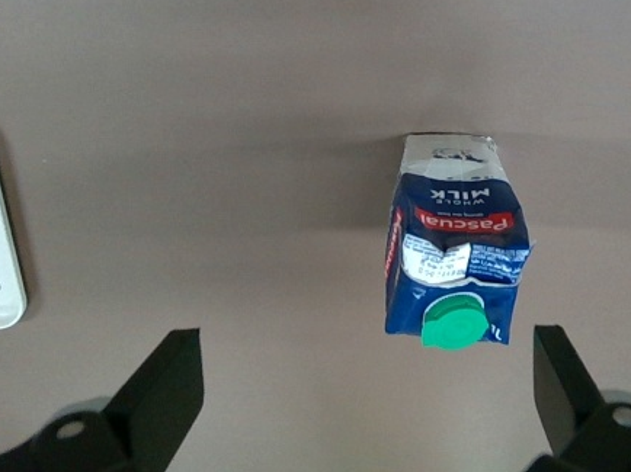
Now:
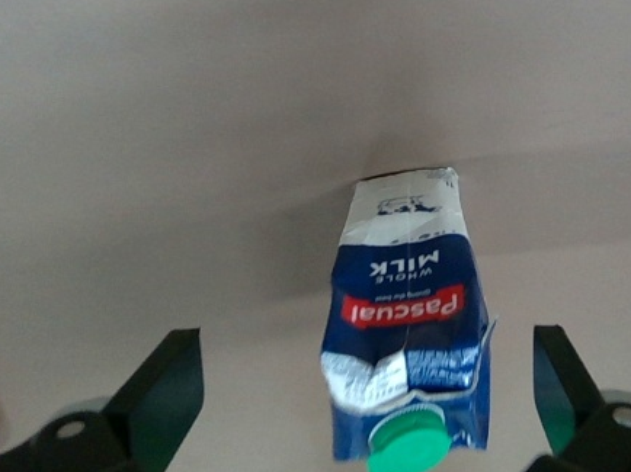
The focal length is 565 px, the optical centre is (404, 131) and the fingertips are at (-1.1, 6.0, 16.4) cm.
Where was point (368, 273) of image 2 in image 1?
[429, 196]
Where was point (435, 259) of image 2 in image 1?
[486, 193]
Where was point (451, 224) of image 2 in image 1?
[497, 173]
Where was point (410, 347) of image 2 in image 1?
[475, 242]
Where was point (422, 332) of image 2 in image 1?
[480, 238]
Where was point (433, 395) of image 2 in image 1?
[485, 283]
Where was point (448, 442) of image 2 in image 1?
[485, 326]
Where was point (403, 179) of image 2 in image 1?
[450, 138]
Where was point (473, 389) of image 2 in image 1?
[516, 286]
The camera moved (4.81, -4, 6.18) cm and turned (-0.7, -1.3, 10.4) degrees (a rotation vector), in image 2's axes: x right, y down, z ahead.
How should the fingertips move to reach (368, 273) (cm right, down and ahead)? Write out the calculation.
Match in image 1: (429, 196)
Lens distortion: small
Without the rotation = (429, 196) rotated by (0.7, 1.3, -10.4) degrees = (452, 182)
Parallax in y = 182 − 273 = -91 px
Pixels from centre = 182 − 131 = 51 px
Depth = (focal length × move down − pixels from centre × move ahead) / parallax = (565 × (-4) − 51 × 6.18) / (-91) = (-2260 − 315.18) / (-91) = -2575.18 / (-91) = 28.3 cm
Right of the camera = (x − centre x) × depth / focal length = (368 − 404) × 28.3 / 565 = -1.8 cm
Down from the camera = (y − centre y) × depth / focal length = (273 − 131) × 28.3 / 565 = 7.1 cm
Offset = (right, down, depth) − fingertips = (-1.8, 7.1, 28.3) − (-1.1, 6.0, 16.4) = (-0.7, 1.1, 11.9) cm
Between the fingers? no
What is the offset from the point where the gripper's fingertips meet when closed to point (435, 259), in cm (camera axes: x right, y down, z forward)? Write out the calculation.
Match in image 1: (486, 193)
Lens distortion: small
Without the rotation = (486, 193) rotated by (0.7, 1.3, -10.4) degrees = (508, 169)
Parallax in y = 169 − 259 = -90 px
Pixels from centre = 169 − 131 = 38 px
Depth = (focal length × move down − pixels from centre × move ahead) / parallax = (565 × (-4) − 38 × 6.18) / (-90) = (-2260 − 234.84) / (-90) = -2494.84 / (-90) = 27.7 cm
Right of the camera = (x − centre x) × depth / focal length = (435 − 404) × 27.7 / 565 = 1.5 cm
Down from the camera = (y − centre y) × depth / focal length = (259 − 131) × 27.7 / 565 = 6.3 cm
Offset = (right, down, depth) − fingertips = (1.5, 6.3, 27.7) − (-1.1, 6.0, 16.4) = (2.6, 0.3, 11.3) cm
Between the fingers? no
